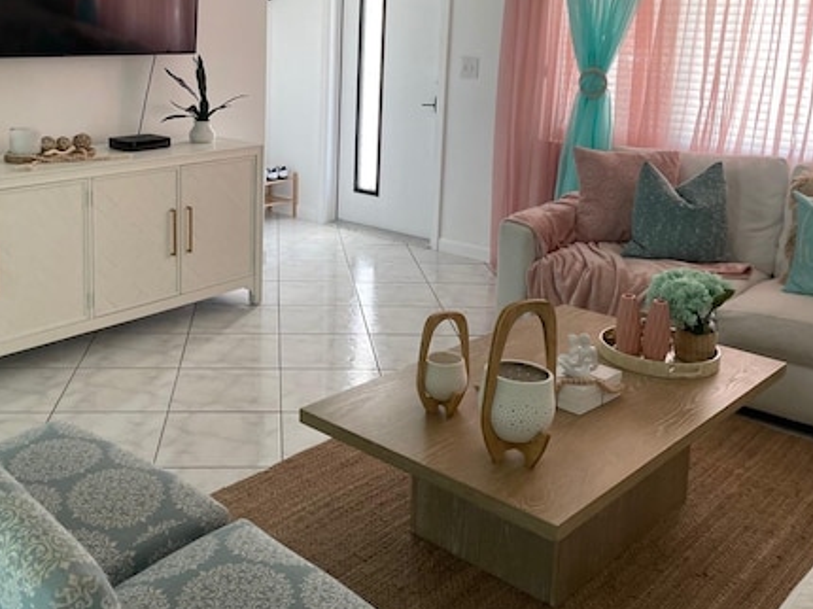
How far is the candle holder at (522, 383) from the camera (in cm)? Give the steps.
Opposite edges: (531, 299), (527, 467)
Real size: about 37.5 cm
Apparent size = sqrt((531 - 527)^2 + (467 - 299)^2) = 168 px
Focal length: about 920 px
Depth = focal length * real size / apparent size = 920 * 37.5 / 168 = 205.4 cm
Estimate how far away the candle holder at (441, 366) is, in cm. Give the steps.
Opposite edges: (446, 310), (446, 418)
Real size: about 26.9 cm
Apparent size = 418 - 310 = 108 px
Depth = focal length * real size / apparent size = 920 * 26.9 / 108 = 229.1 cm
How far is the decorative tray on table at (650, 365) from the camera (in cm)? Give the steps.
Opposite edges: (597, 344), (717, 369)
Real size: about 34.8 cm
Apparent size = sqrt((717 - 597)^2 + (369 - 344)^2) = 123 px
Depth = focal length * real size / apparent size = 920 * 34.8 / 123 = 260.3 cm
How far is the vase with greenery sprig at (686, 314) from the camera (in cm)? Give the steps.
Opposite edges: (689, 267), (689, 362)
Real size: about 27.4 cm
Apparent size = 362 - 267 = 95 px
Depth = focal length * real size / apparent size = 920 * 27.4 / 95 = 265.3 cm
